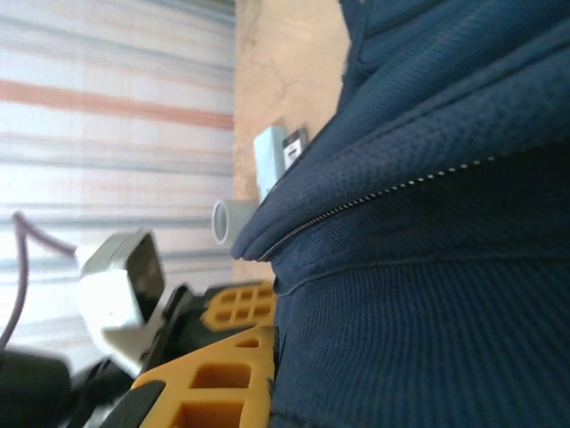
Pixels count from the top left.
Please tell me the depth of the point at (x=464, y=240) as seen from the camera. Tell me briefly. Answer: About 2.7 inches.
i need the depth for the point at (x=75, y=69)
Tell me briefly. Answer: Estimated at 24.7 inches.
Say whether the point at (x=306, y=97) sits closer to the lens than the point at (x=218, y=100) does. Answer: Yep.
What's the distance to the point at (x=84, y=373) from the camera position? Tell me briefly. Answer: About 9.0 inches from the camera.
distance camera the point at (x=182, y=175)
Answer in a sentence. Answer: The depth is 29.0 inches.
